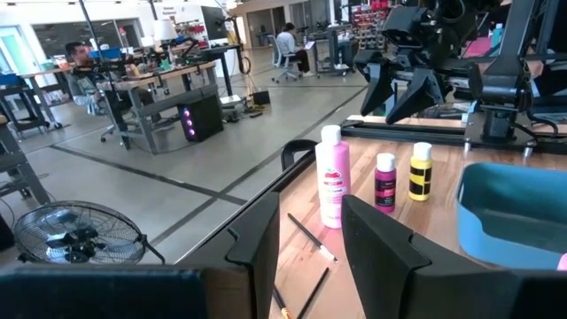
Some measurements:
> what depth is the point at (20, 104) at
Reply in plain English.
477 cm or so.
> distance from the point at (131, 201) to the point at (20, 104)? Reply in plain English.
Just about 416 cm.
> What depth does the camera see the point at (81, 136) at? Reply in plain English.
441 cm from the camera.
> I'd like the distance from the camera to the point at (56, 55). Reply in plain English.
It's 477 cm away.
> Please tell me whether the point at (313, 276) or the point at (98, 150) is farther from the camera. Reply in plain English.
The more distant is the point at (98, 150).
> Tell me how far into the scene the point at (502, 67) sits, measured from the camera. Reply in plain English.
Close to 56 cm.
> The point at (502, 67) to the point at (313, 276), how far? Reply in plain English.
The distance is about 54 cm.
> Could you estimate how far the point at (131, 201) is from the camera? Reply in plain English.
It's roughly 239 cm from the lens.
